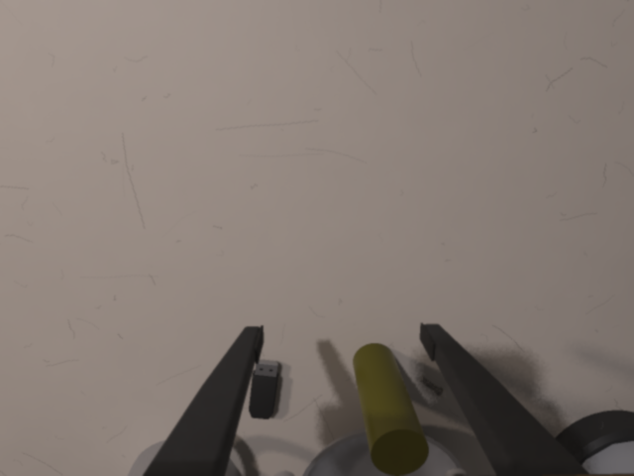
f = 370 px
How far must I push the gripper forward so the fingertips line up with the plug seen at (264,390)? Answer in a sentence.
The axial distance from the jaws to the plug seen at (264,390) is 6.8 cm.

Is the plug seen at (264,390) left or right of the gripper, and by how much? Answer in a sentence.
I need to move sideways to line up with the plug seen at (264,390), and the move is 4.4 cm to the left.

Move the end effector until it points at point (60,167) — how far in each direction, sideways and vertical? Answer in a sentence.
Aligning the claw with point (60,167) in the end effector's frame takes 15.2 cm to the left and 6.3 cm up.

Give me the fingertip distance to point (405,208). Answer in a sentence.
Distance from the claw tips to point (405,208) is estimated at 9.3 cm.

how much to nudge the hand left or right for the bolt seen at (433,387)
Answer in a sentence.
For the fingers to line up with the bolt seen at (433,387), the hand should shift 6.8 cm to the right.

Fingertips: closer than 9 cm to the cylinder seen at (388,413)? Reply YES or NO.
YES

